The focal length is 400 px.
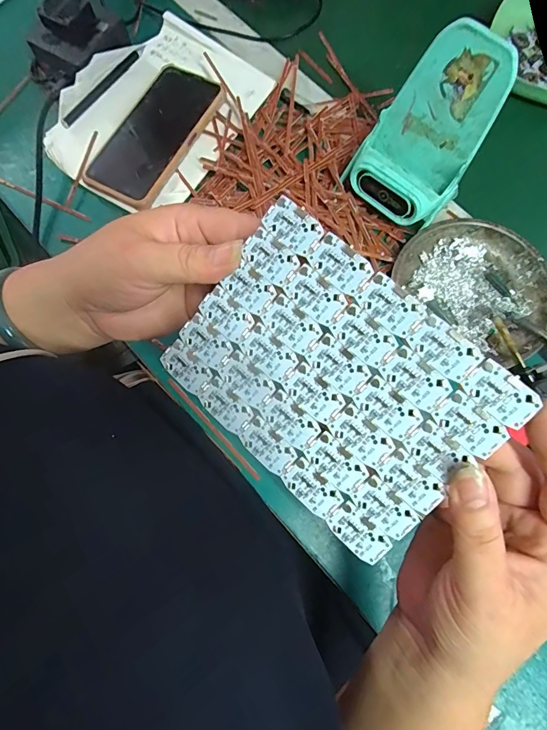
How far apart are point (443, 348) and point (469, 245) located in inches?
10.44

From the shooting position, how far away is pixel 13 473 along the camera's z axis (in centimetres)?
28.8

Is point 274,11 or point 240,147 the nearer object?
point 240,147

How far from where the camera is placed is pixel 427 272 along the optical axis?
38.0 cm

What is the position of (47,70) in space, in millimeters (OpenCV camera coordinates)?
(-237, -309, 420)

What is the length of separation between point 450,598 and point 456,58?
367 mm

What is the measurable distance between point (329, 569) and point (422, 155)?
14.49 inches

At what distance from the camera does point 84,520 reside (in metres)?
0.312

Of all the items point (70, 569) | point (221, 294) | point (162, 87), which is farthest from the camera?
point (162, 87)

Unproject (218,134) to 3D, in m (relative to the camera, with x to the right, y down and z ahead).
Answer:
(-0.057, -0.240, 0.418)

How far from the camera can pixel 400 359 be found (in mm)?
180

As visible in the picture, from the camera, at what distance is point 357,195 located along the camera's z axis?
1.288 ft

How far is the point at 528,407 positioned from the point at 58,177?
1.540 ft

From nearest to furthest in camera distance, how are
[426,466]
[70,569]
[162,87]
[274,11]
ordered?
[426,466]
[70,569]
[162,87]
[274,11]

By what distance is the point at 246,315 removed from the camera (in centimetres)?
20.1

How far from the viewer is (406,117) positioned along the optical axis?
0.352 meters

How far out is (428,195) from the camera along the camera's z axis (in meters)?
0.359

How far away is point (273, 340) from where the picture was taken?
0.646 feet

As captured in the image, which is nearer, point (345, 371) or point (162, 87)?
point (345, 371)

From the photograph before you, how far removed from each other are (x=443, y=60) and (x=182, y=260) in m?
0.280

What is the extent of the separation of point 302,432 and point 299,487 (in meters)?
0.028

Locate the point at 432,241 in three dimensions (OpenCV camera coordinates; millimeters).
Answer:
(152, -119, 384)

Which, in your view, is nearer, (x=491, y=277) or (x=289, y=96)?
(x=491, y=277)
